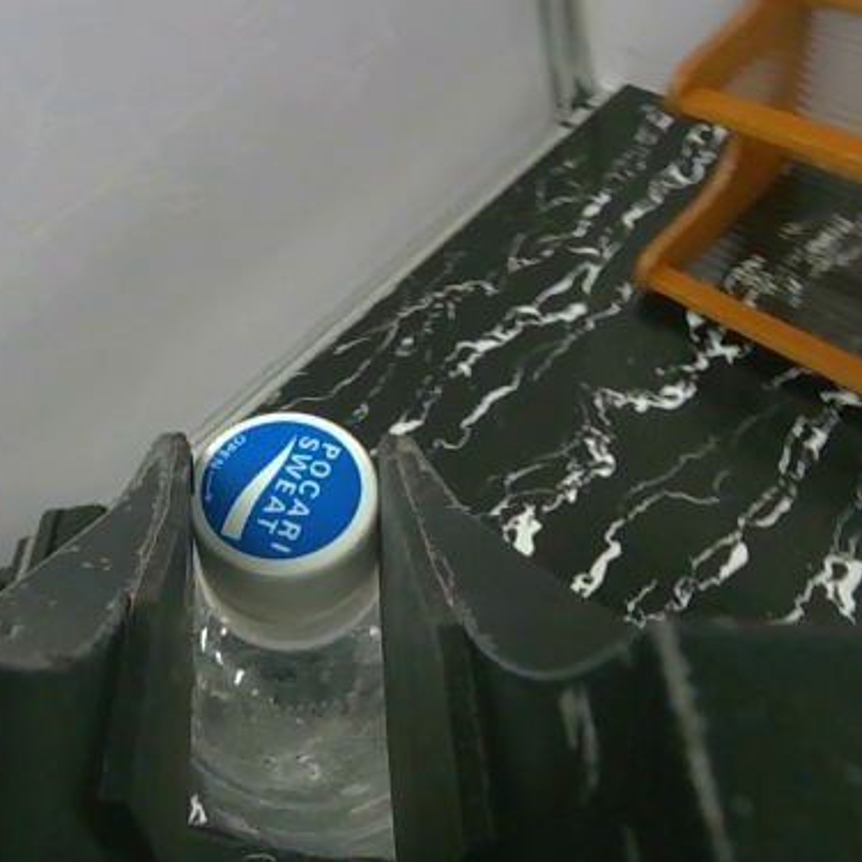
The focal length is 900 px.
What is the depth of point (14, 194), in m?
0.599
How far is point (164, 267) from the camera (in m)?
0.701
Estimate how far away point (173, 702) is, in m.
0.110
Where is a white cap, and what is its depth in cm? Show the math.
Pixel: (283, 481)
Endpoints: (286, 412), (286, 649)
Size in the image = 649 - 412 = 237 px
True size ~ 3.7 cm
Depth = focal length * true size / size in the image = 900 * 3.7 / 237 = 14.1 cm
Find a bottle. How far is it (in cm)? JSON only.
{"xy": [309, 789], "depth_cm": 17.7}
